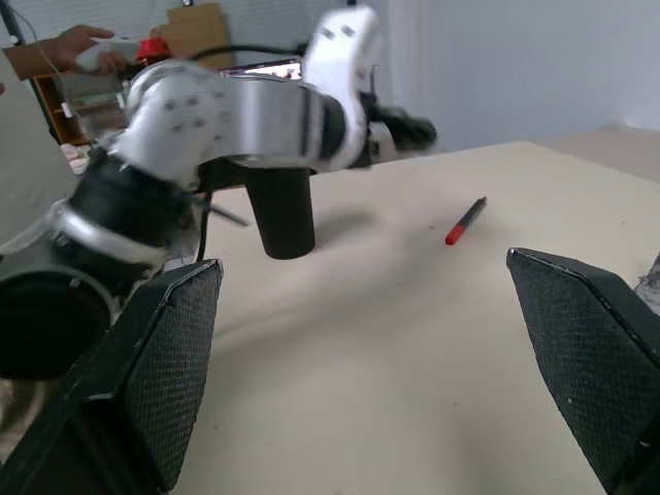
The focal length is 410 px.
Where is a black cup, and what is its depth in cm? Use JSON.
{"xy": [294, 241], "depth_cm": 46.5}
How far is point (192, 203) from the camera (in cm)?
26.3
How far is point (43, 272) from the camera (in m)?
0.21
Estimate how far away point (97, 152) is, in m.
0.24
